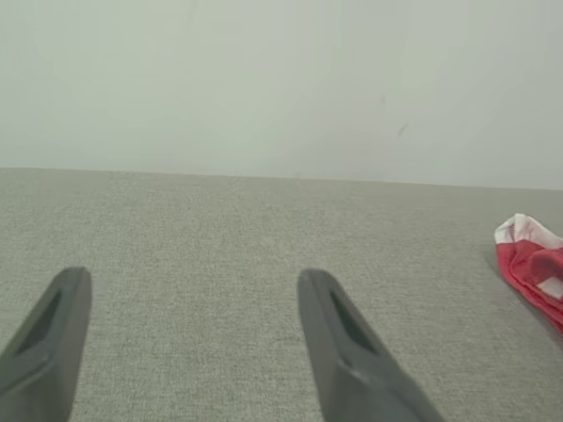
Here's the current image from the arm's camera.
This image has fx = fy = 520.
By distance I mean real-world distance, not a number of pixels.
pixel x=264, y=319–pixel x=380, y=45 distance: 0.46 m
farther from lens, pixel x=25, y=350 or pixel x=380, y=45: pixel x=380, y=45
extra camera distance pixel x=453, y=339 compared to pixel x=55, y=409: 0.22 m
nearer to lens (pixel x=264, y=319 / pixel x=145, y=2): pixel x=264, y=319
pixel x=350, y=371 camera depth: 0.09 m
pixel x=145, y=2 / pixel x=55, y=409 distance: 0.60 m
